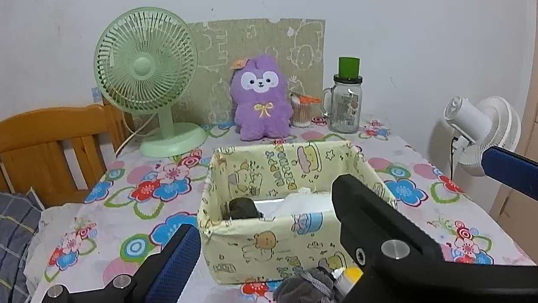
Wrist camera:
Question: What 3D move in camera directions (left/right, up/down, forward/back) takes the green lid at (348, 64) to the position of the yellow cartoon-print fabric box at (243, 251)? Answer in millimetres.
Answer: Left by 173 millimetres, down by 302 millimetres, back by 352 millimetres

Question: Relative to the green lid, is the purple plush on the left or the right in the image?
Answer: Left

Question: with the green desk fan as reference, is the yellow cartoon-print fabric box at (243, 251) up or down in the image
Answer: Down

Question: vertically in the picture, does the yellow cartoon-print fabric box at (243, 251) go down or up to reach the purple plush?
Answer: Up

